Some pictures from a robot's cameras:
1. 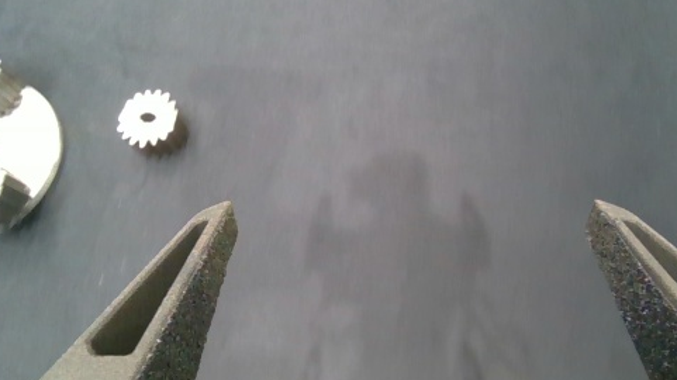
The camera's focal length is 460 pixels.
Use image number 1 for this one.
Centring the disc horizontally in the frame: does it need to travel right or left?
right
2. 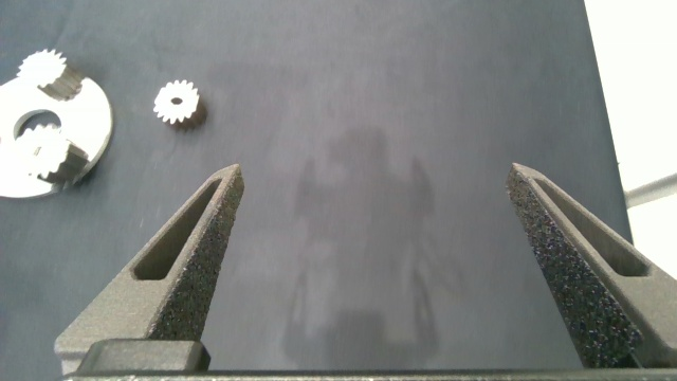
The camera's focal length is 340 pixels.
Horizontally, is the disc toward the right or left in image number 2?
left
